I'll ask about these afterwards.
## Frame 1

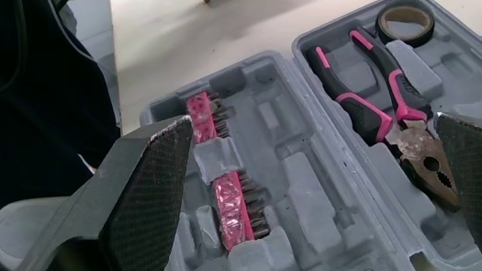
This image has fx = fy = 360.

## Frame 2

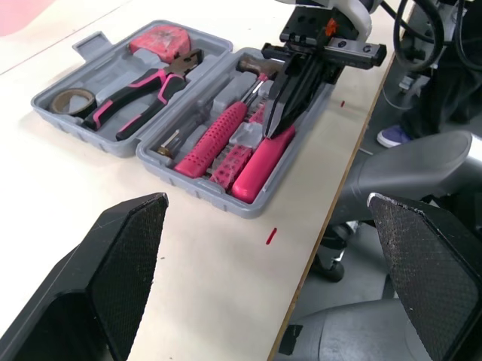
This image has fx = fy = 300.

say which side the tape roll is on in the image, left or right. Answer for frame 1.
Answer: right
